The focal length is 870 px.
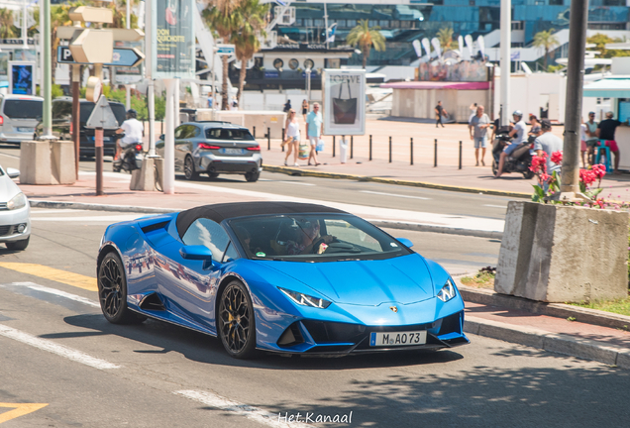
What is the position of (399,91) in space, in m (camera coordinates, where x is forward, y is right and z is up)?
(71.31, 6.97, 10.07)

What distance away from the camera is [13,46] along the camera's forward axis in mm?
75625

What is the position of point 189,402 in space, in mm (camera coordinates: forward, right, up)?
(5562, -805, -1212)

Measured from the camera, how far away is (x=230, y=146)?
2452 cm

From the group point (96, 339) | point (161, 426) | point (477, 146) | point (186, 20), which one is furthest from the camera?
point (477, 146)

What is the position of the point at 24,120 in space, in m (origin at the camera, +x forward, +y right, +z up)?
(33.47, -11.23, 3.62)

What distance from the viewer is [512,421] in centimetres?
522

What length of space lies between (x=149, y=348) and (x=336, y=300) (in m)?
1.82

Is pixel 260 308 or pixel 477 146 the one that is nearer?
pixel 260 308

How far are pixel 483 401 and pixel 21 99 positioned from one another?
30598 mm

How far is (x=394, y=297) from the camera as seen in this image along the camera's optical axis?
6465mm

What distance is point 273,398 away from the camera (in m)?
5.64

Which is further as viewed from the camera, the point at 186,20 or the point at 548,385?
the point at 186,20

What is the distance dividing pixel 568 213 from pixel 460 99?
57.4 metres

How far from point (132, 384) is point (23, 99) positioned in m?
29.4

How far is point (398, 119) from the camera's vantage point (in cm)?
7006

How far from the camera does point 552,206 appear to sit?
26.6ft

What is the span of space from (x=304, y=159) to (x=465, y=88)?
35033 millimetres

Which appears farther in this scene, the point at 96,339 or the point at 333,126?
the point at 333,126

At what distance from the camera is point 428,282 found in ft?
22.1

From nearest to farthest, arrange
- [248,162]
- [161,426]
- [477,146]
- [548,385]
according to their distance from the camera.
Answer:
[161,426] → [548,385] → [248,162] → [477,146]

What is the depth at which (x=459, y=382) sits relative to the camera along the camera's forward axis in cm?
613

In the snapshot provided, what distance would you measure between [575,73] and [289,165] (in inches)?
863
